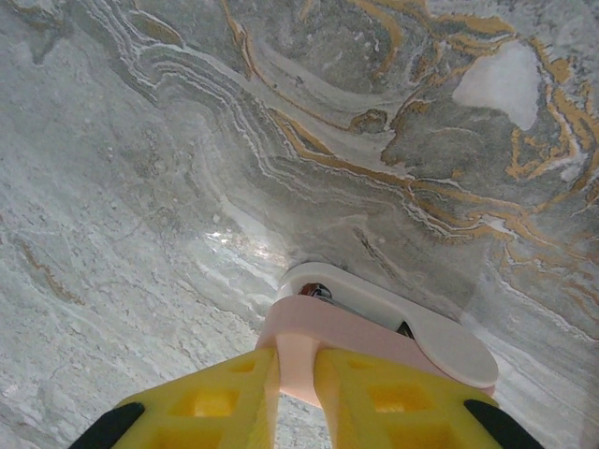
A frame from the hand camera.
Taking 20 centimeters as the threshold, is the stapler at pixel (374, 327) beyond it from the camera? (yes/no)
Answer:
no
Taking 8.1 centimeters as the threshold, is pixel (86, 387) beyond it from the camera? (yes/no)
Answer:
yes
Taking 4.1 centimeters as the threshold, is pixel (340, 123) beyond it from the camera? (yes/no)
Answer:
yes
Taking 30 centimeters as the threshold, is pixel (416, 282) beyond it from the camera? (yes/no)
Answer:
no
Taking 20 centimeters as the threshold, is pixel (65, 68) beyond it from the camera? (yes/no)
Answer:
no
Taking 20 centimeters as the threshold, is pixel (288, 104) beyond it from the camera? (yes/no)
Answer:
no
